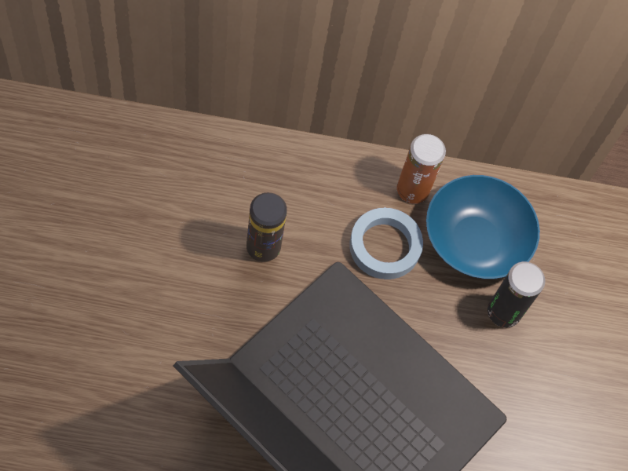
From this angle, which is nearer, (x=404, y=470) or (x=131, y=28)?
(x=404, y=470)

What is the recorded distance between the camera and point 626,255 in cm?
174.6

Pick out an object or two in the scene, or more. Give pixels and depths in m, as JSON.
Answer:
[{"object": "laptop", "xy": [346, 388], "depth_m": 1.595}, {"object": "can", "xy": [516, 294], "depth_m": 1.564}]

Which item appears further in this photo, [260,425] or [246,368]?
[246,368]

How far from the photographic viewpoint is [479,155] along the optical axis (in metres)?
2.41

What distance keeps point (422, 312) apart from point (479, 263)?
0.12m

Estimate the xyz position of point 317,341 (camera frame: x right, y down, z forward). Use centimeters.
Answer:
(0.5, 15.6, 162.1)

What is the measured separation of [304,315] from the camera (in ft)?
5.37

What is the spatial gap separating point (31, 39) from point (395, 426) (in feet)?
3.88

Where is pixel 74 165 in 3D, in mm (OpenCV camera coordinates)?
(-372, -109, 1722)

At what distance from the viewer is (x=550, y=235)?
1.75 meters

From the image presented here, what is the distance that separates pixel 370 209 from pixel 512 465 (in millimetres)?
446

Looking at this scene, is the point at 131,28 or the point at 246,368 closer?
the point at 246,368

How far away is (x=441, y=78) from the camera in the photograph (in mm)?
2177

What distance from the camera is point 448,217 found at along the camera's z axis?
1735 mm

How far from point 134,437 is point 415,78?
3.222ft

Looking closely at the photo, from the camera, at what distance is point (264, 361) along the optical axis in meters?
1.60

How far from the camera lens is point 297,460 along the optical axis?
1.42 m
